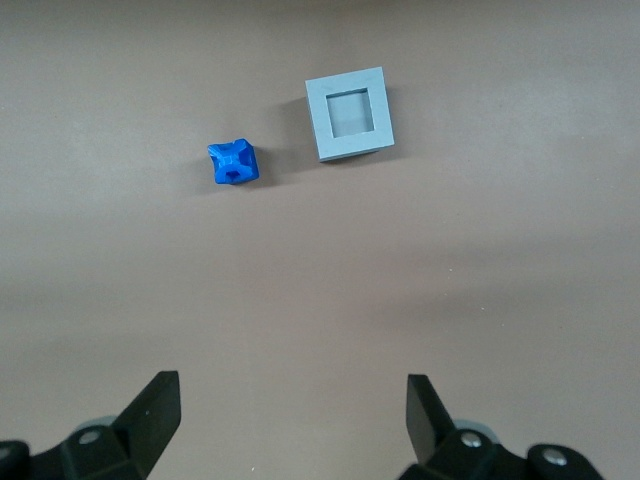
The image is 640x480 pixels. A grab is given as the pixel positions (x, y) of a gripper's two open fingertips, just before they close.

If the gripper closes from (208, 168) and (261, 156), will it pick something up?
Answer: Yes

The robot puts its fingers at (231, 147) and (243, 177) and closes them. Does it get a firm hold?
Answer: No

